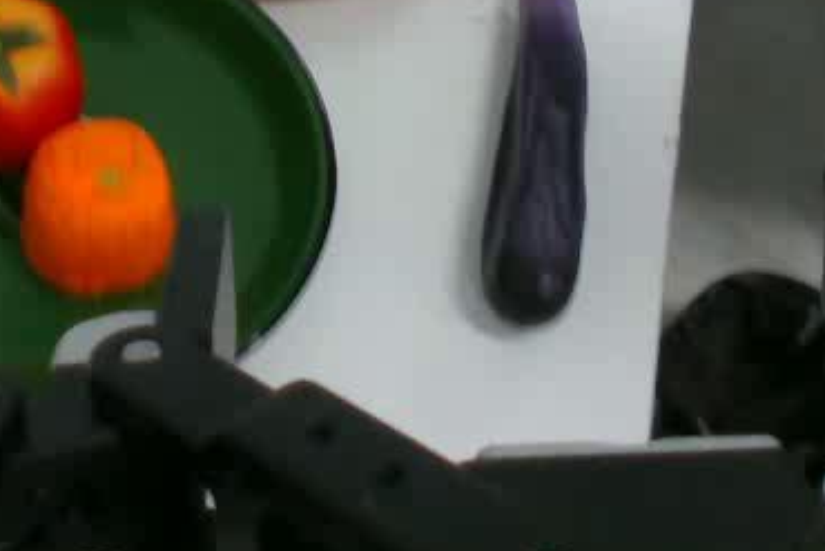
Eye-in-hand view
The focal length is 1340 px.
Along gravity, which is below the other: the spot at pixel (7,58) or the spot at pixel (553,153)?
The spot at pixel (553,153).
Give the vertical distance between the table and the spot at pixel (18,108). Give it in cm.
5.2 cm.
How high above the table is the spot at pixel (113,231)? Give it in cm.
4.1 cm.
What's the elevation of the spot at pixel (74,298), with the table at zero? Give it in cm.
0.0 cm.
